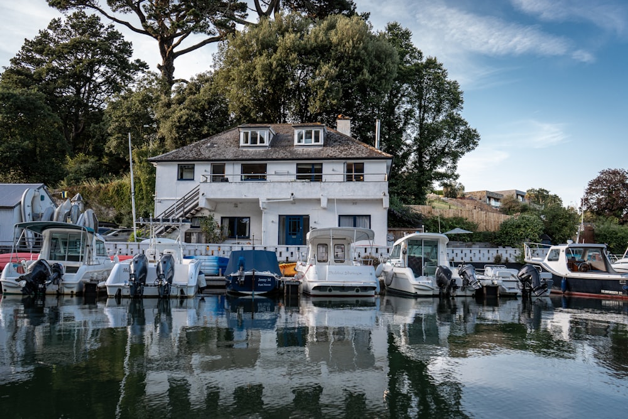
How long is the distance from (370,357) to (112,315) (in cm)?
868

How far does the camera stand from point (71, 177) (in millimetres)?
40375

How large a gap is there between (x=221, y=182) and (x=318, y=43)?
50.3 feet

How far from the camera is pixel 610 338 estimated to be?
11016 millimetres

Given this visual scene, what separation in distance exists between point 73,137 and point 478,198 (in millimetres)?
60121

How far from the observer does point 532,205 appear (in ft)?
138

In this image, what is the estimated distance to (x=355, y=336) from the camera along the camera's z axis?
423 inches

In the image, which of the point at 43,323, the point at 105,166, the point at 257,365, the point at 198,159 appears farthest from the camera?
the point at 105,166

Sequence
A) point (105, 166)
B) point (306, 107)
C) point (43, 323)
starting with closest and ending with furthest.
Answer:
point (43, 323) → point (306, 107) → point (105, 166)

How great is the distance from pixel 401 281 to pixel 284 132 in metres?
17.2

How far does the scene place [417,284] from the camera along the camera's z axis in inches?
744

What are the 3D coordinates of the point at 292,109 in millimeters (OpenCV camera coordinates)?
(-1866, -8601, 38562)

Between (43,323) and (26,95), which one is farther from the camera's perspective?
(26,95)

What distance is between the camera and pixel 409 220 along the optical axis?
34.2 meters

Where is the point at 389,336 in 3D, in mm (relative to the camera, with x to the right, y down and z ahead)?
(1837, 3079, 10867)

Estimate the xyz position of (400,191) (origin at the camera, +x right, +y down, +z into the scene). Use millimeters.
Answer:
(7414, -1510, 38438)

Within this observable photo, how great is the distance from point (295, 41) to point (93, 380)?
32821 mm

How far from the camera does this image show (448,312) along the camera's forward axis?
1516 centimetres

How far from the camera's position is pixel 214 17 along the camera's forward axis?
139 feet

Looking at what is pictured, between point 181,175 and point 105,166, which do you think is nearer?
point 181,175

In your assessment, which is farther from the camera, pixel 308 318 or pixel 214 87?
pixel 214 87

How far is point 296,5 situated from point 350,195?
25.6 metres

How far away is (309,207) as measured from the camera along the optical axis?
94.5 ft
